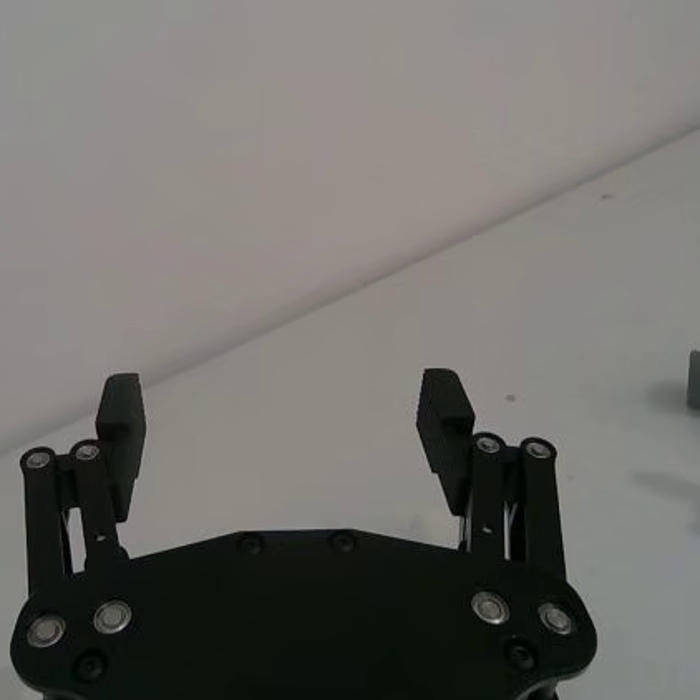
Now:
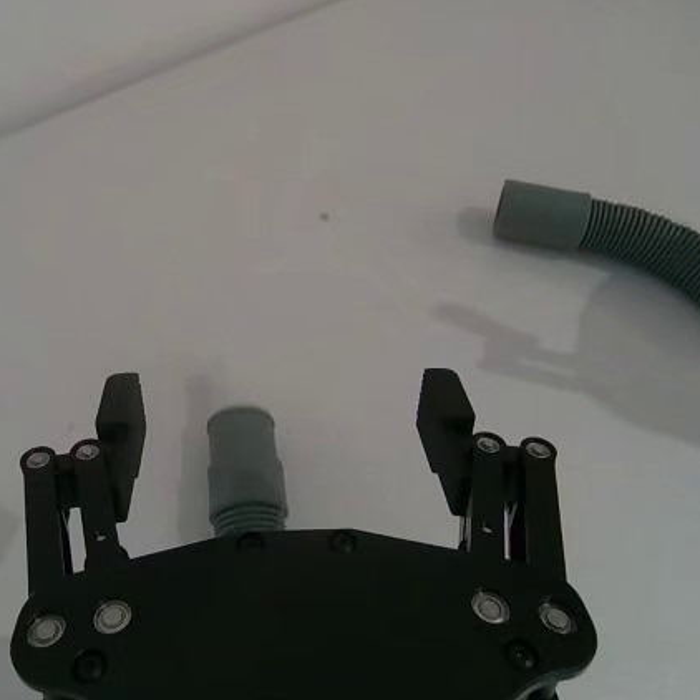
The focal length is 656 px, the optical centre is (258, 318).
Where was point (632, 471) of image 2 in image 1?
out of view
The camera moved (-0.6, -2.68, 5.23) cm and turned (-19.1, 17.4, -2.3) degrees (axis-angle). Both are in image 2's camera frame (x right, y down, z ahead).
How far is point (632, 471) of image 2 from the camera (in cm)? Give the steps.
In image 1: out of view, so can't triangulate
Estimated depth ≈ 24.6 cm
